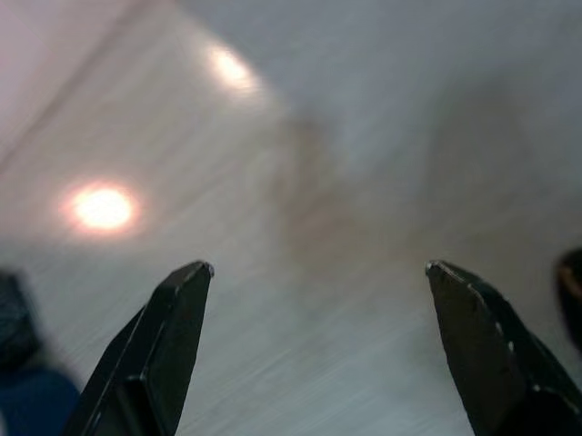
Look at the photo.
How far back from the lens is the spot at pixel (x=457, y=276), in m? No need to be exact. about 0.10 m
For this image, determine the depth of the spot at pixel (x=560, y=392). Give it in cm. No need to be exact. about 6 cm
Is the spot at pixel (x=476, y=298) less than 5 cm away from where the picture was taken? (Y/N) N
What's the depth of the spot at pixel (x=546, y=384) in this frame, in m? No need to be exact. about 0.06 m
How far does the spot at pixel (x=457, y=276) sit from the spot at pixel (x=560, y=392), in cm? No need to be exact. about 4 cm
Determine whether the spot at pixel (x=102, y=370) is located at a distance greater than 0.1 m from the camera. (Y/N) N
